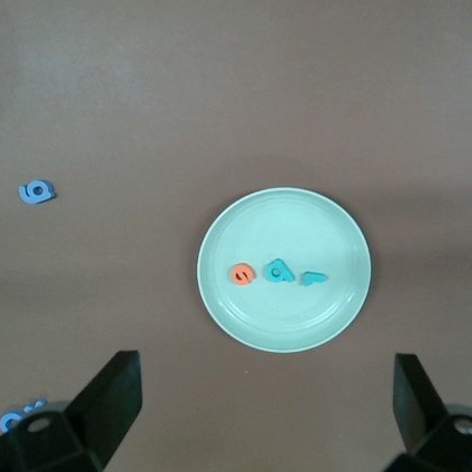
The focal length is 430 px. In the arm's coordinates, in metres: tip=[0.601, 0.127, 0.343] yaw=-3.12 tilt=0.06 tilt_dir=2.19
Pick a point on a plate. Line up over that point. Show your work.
Plate: pixel (295, 226)
Spot straight below the gripper: (277, 209)
Gap right in the picture ~ 0.020 m
Gap up in the picture ~ -0.020 m
Picture right, in the arm's axes = (cos(yaw), sin(yaw)) = (cos(-3.12), sin(-3.12)) = (-1.000, -0.022)
Picture up, in the arm's axes = (-sin(yaw), cos(yaw)) = (0.022, -1.000)
Move = gap right * picture right + gap up * picture up = 0.020 * (-1.000, -0.022) + (-0.020) * (0.022, -1.000) = (-0.020, 0.020) m
Target = tip + move = (0.601, 0.127) + (-0.020, 0.020) = (0.581, 0.147) m
Distance to move = sqrt((-0.020)**2 + 0.020**2) = 0.028 m
Lined up before moving (within 0.02 m)? 0.028 >= 0.02, so no
